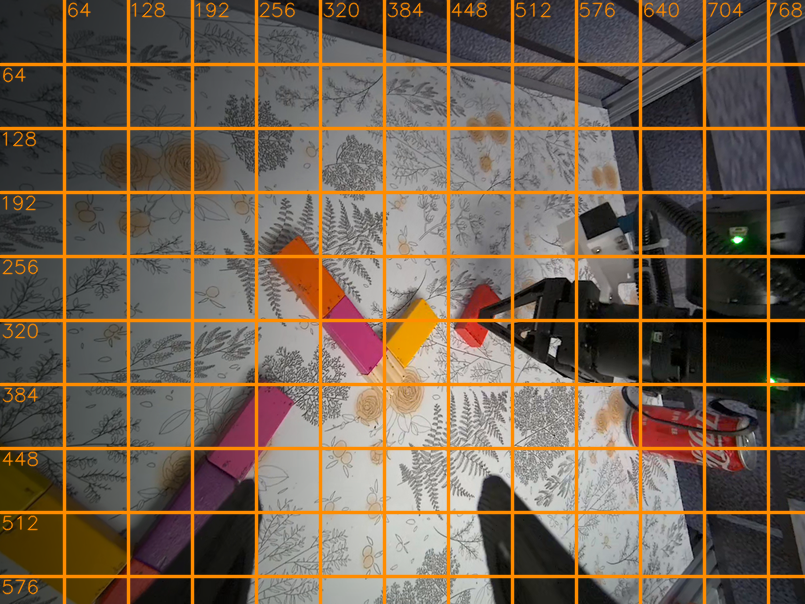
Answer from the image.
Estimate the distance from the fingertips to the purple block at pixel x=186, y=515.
18.5 centimetres
